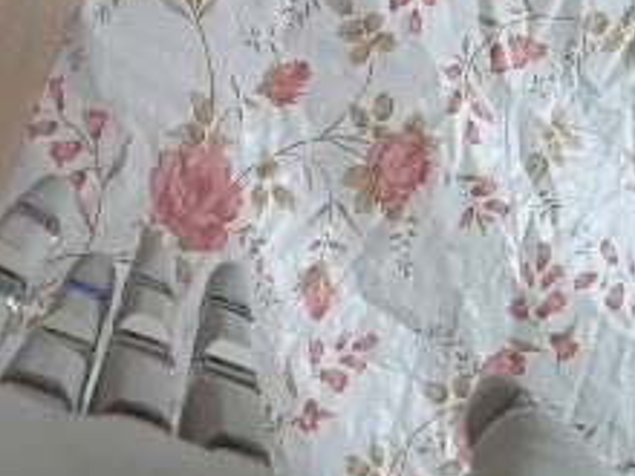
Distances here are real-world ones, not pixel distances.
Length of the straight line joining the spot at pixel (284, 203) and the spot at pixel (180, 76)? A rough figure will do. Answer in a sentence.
The distance from the spot at pixel (284, 203) to the spot at pixel (180, 76) is 13 cm.
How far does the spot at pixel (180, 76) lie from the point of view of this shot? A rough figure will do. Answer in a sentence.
From where the picture was taken, the spot at pixel (180, 76) is about 52 cm away.
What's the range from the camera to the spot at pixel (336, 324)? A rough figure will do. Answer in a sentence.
The camera is separated from the spot at pixel (336, 324) by 56 cm.
